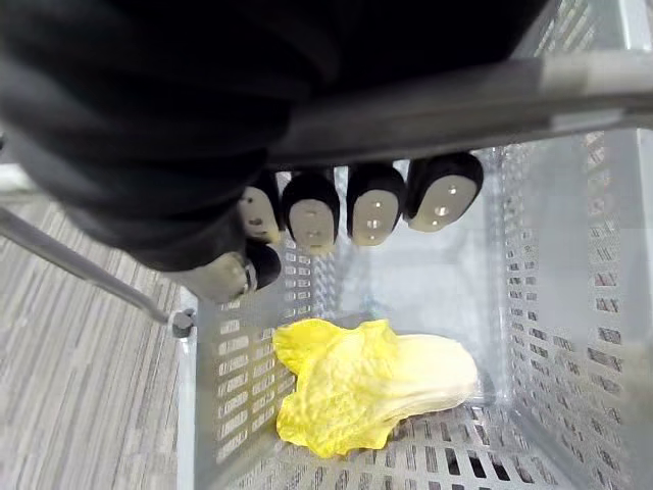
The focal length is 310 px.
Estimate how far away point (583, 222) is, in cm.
15.7
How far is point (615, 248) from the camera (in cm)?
13.3
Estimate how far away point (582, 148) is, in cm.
15.5
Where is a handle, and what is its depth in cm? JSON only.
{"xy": [480, 98], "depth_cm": 5.8}
